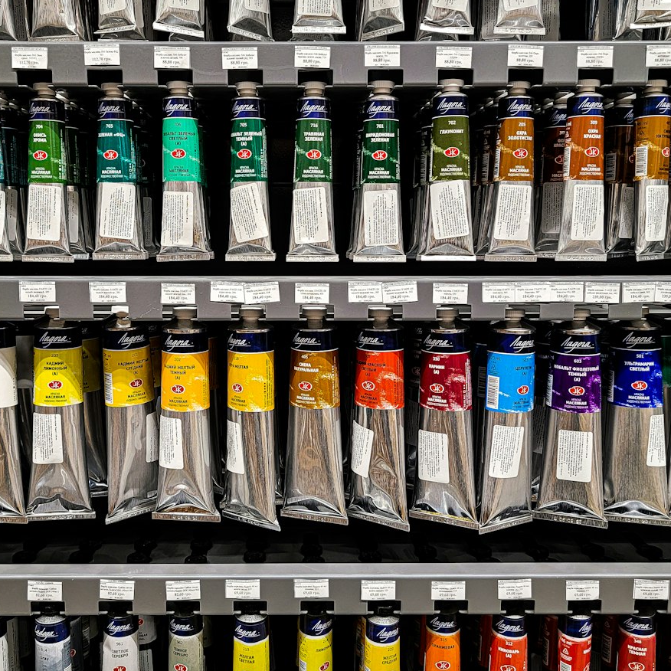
please estimate depth for the metal paint tube at (x=446, y=427)
Answer in m.
=> 0.569
I need to know if the paint tube at (x=508, y=424) is closer than 0.2 meters to the camera. Write 1 for yes and 0 for no.
=> 0
The metal paint tube at (x=446, y=427) to the paint tube at (x=508, y=424), how far, in m?
=> 0.049
how far away is pixel (x=21, y=504) from the camera in this shot
Answer in m.
=> 0.578
How far are pixel (x=21, y=504) and pixel (x=627, y=98) from each other, in m?
=> 0.588
What's the range from the camera to pixel (x=627, y=98), in m?
=> 0.571
What's the camera's distance to pixel (x=587, y=177), in m?
=> 0.552
Along the viewing direction, how far away is pixel (x=505, y=299), in m?
=> 0.550
